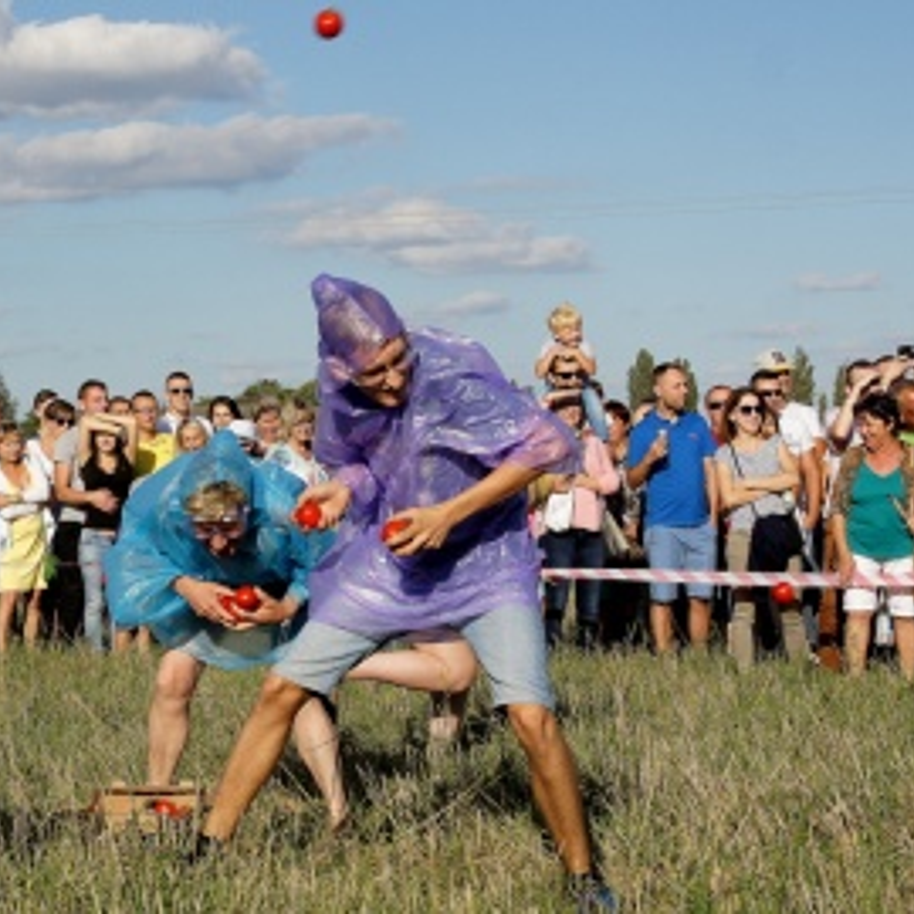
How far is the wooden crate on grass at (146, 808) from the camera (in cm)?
828.5
